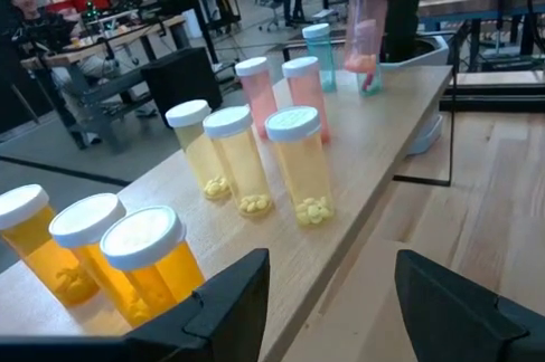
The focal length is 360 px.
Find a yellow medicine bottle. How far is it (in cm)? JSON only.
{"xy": [17, 213], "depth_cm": 15.7}
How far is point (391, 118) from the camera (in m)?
0.291
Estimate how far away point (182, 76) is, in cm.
305.7
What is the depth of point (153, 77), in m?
2.986
